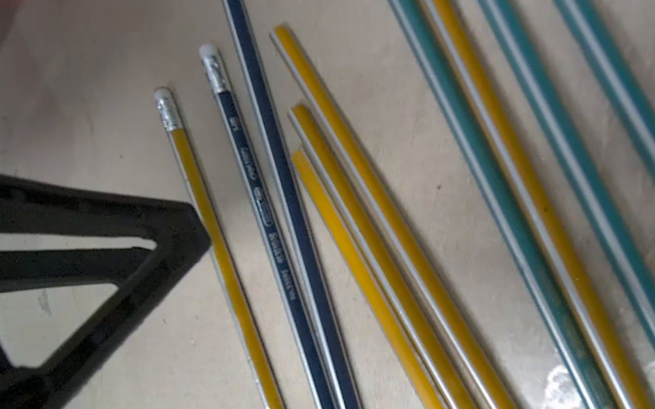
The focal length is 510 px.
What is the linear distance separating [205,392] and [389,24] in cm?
18.0

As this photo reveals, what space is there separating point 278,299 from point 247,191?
4.1 cm

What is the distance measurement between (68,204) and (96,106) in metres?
0.161

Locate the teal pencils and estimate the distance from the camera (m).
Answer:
(612, 225), 0.115 m

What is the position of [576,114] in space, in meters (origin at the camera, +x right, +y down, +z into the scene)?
(0.063, -0.021, 0.124)

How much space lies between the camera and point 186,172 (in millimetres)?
236

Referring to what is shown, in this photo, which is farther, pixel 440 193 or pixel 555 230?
pixel 440 193

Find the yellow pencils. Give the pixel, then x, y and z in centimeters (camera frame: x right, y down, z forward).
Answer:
(410,312), at (2.7, 3.2, 15.9)

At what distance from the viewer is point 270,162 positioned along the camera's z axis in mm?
200

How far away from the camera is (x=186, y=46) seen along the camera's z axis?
23.8 centimetres

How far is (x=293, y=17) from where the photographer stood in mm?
193

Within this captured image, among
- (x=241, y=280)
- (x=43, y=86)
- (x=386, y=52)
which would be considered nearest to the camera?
(x=386, y=52)

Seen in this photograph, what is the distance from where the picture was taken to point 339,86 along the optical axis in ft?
0.591

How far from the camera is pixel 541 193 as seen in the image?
0.129 meters

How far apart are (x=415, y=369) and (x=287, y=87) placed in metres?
0.105

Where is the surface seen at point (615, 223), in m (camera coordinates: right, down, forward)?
(0.070, 0.004, 0.115)

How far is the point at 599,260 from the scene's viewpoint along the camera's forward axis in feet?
0.399

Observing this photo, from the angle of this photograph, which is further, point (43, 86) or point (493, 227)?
point (43, 86)

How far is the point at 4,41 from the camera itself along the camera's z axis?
14.53 inches
